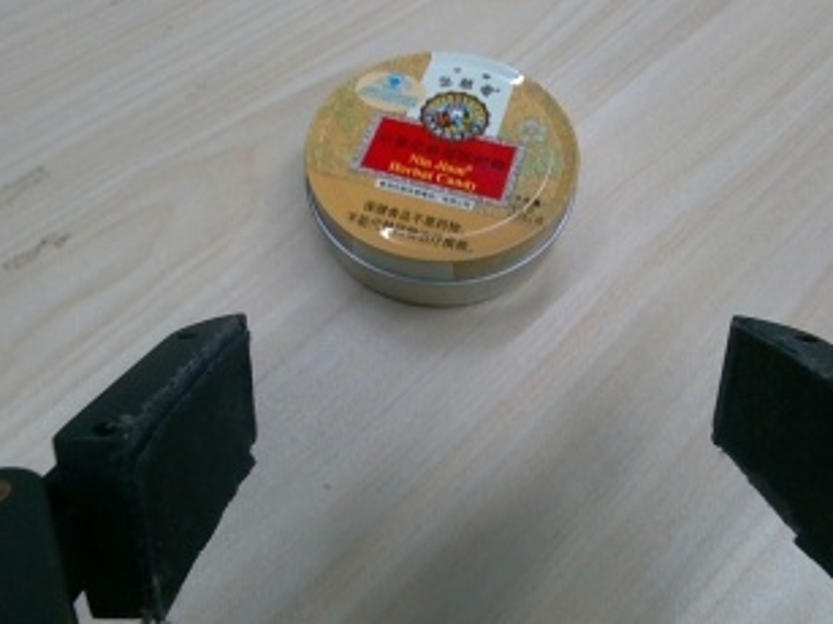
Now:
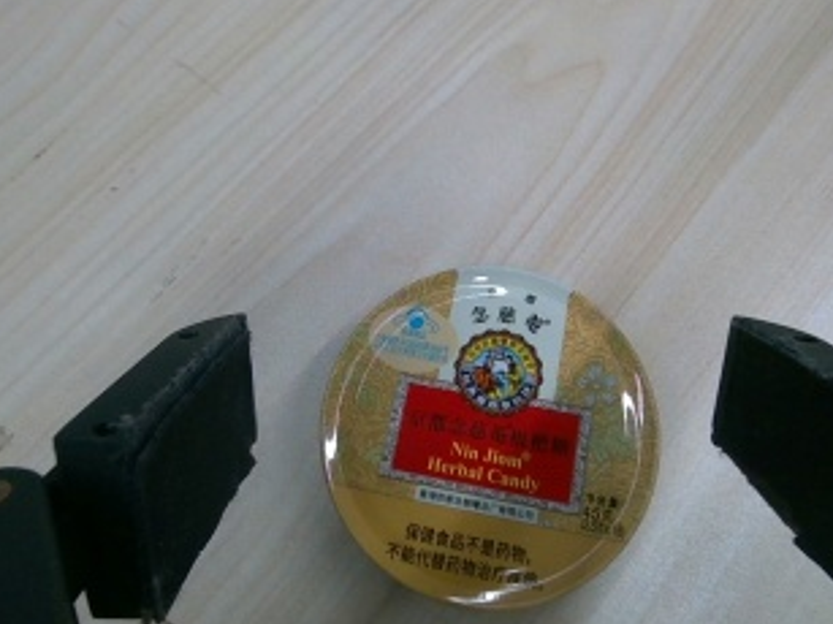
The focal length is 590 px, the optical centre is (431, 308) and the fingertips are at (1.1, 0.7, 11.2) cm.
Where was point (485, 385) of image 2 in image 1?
[443, 123]
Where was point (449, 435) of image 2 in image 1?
[409, 150]
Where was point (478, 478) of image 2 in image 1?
[429, 178]
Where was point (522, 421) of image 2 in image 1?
[469, 147]
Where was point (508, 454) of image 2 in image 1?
[455, 165]
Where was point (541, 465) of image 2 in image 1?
[481, 174]
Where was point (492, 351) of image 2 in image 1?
[451, 104]
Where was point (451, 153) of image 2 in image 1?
[442, 27]
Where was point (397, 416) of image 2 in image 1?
[370, 135]
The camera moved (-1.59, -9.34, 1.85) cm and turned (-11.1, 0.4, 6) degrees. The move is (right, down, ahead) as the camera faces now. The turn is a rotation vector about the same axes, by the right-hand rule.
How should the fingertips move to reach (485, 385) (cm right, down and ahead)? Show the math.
Match in image 1: (443, 123)
Lens distortion: small
With the camera's turn undone = (443, 123) rotated by (11.1, -0.4, -6) degrees = (412, -12)
Shift in y = -12 - 385 = -397 px
Pixels from centre = -12 - 308 = -320 px
Depth = (focal length · move down - pixels from centre · move ahead) / shift = (590 · (-9.34) - (-320) · 1.85) / (-397) = (-5510.6 - (-592)) / (-397) = -4918.6 / (-397) = 12.4 cm
Right of the camera = (x - centre x) · depth / focal length = (485 - 431) · 12.4 / 590 = 1.1 cm
Down from the camera = (y - centre y) · depth / focal length = (385 - 308) · 12.4 / 590 = 1.6 cm
Offset = (right, down, depth) - fingertips = (1.1, 1.6, 12.4) - (1.1, 0.7, 11.2) = (0.0, 0.9, 1.2) cm
If I closed now, would that point be between the fingertips? maybe
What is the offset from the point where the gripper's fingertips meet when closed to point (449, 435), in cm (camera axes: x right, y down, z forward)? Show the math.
Match in image 1: (409, 150)
Lens distortion: small
With the camera's turn undone = (409, 150) rotated by (11.1, -0.4, -6) degrees = (379, 23)
Shift in y = 23 - 435 = -412 px
Pixels from centre = 23 - 308 = -285 px
Depth = (focal length · move down - pixels from centre · move ahead) / shift = (590 · (-9.34) - (-285) · 1.85) / (-412) = (-5510.6 - (-527.25)) / (-412) = -4983.35 / (-412) = 12.1 cm
Right of the camera = (x - centre x) · depth / focal length = (449 - 431) · 12.1 / 590 = 0.4 cm
Down from the camera = (y - centre y) · depth / focal length = (435 - 308) · 12.1 / 590 = 2.6 cm
Offset = (right, down, depth) - fingertips = (0.4, 2.6, 12.1) - (1.1, 0.7, 11.2) = (-0.7, 1.9, 0.9) cm
If I closed now, would that point be between the fingertips? no
